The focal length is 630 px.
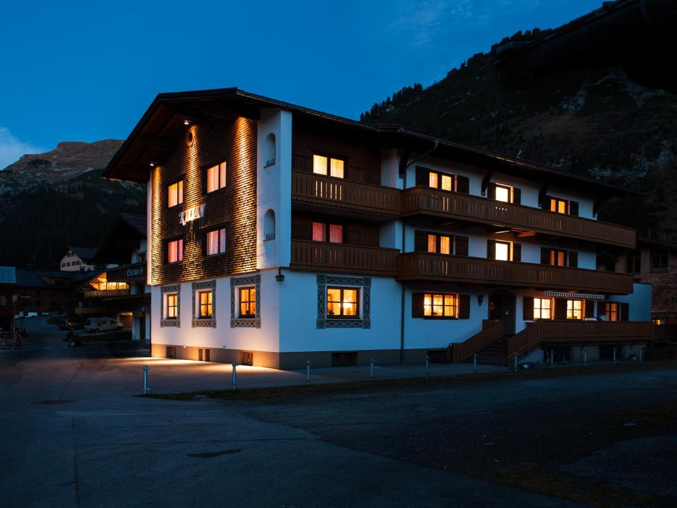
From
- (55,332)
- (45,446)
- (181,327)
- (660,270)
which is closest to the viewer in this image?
(45,446)

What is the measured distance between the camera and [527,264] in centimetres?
3362

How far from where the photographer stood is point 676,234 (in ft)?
259

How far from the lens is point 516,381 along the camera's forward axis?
22641 mm

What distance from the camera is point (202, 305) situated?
32.8 metres

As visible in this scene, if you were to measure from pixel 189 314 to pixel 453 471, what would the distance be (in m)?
26.8

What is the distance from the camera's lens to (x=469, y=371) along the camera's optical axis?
2642cm

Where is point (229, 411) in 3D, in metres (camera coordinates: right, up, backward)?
(-2.61, -3.77, -15.05)

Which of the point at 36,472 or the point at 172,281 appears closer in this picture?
the point at 36,472

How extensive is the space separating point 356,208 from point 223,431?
1718cm

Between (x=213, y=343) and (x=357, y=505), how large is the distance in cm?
2503

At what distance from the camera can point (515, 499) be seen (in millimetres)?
7398

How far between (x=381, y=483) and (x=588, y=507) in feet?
8.20

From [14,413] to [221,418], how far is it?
4.71 metres

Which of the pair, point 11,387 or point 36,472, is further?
point 11,387

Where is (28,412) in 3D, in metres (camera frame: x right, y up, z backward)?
(-7.08, -3.62, -14.34)

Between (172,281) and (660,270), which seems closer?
(172,281)

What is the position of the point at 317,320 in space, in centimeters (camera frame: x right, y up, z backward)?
(-90, -286, -2702)

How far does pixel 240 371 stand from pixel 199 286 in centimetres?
878

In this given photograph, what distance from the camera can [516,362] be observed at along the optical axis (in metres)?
28.0

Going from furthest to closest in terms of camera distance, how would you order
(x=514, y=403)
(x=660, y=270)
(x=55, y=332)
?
(x=55, y=332)
(x=660, y=270)
(x=514, y=403)

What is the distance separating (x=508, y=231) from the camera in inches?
1359

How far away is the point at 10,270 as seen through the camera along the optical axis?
6291 cm
